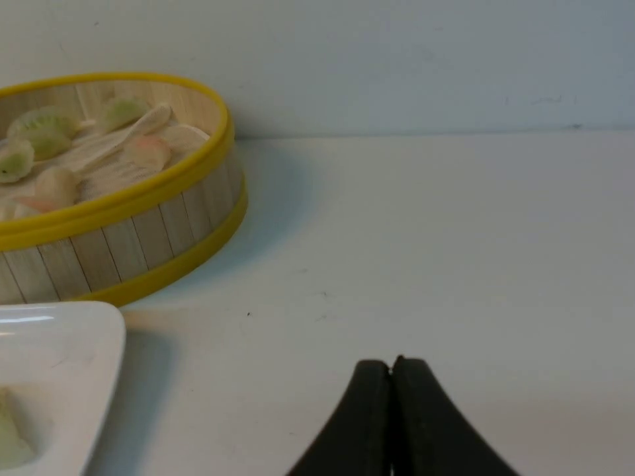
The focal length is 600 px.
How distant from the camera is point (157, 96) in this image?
1.818 feet

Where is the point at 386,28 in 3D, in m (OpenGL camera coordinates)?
(0.060, 0.180, -0.518)

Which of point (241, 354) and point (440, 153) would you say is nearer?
point (241, 354)

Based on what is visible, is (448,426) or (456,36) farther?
(456,36)

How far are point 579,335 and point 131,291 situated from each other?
0.277 meters

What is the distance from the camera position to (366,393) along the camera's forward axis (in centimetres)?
9.8

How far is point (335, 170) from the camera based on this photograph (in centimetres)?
53.0

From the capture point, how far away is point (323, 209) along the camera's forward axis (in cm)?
47.5

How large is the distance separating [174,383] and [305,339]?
0.246ft

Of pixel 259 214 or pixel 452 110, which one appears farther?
pixel 452 110

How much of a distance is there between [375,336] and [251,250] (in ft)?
0.433

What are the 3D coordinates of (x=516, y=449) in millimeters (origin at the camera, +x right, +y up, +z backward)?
(92, -98, -269)

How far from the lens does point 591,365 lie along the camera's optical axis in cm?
30.7

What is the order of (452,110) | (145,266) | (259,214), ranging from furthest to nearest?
(452,110)
(259,214)
(145,266)

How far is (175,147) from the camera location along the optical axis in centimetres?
52.1

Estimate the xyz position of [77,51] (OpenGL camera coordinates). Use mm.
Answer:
(-216, 168, -570)

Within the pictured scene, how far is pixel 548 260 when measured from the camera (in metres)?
0.388

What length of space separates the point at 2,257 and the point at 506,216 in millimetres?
330

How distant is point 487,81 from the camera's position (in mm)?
531

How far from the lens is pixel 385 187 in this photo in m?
0.495

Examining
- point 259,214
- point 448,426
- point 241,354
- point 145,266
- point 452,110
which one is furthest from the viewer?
point 452,110

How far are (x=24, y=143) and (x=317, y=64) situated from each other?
0.252 meters

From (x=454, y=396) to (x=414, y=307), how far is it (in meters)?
0.075
